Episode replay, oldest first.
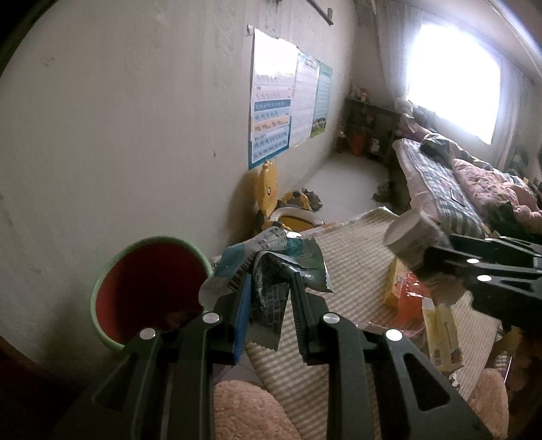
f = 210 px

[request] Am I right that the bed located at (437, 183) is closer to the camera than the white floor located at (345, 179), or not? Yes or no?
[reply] yes
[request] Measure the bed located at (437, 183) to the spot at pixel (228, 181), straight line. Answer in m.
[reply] ~0.95 m
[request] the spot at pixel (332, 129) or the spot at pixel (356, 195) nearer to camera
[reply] the spot at pixel (356, 195)
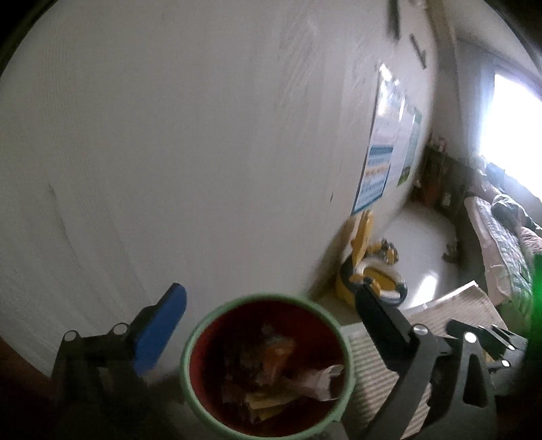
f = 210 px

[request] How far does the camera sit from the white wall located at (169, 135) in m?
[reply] ~0.21 m
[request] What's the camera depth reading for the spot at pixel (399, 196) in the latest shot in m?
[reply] ~1.44 m
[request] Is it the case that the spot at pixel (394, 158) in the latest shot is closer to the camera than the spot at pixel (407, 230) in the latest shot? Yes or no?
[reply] yes
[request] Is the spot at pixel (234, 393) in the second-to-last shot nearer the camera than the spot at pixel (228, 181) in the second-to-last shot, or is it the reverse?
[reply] the spot at pixel (234, 393) in the second-to-last shot
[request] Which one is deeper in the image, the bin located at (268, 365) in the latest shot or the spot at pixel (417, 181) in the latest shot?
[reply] the spot at pixel (417, 181) in the latest shot
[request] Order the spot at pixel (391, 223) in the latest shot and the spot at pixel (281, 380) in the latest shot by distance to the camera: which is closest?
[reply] the spot at pixel (281, 380) in the latest shot
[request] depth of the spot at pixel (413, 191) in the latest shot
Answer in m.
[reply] ~2.01 m
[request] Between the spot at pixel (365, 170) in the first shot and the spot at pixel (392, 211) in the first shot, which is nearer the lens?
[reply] the spot at pixel (392, 211) in the first shot
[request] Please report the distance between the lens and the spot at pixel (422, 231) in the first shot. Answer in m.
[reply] ~0.14 m
